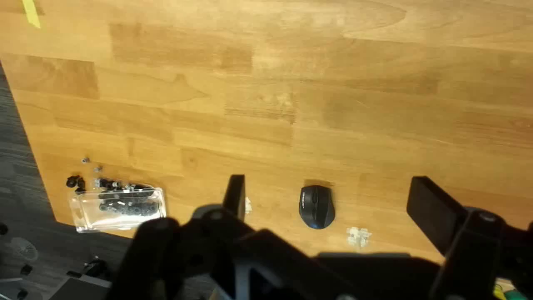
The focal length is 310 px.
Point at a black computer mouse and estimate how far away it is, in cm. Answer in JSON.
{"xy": [317, 211], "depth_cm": 58.9}
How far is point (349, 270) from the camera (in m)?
0.089
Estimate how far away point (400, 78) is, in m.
0.479
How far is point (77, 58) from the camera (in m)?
0.598
